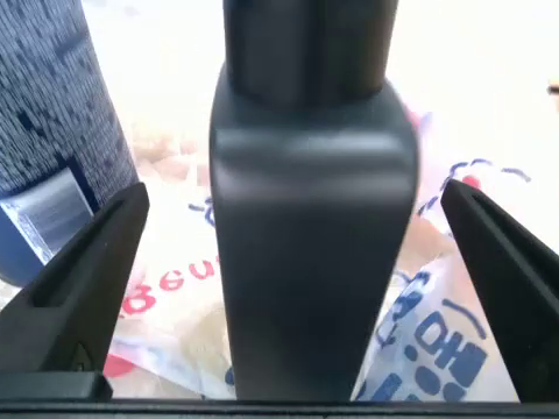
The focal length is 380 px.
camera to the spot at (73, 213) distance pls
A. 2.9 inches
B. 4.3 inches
B.
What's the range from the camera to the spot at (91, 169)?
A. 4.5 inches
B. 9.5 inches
A.
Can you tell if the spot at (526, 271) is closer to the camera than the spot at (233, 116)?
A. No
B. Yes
A.
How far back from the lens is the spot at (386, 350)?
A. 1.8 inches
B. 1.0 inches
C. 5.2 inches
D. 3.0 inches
C.
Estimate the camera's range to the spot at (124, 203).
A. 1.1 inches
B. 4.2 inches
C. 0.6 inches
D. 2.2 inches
B.
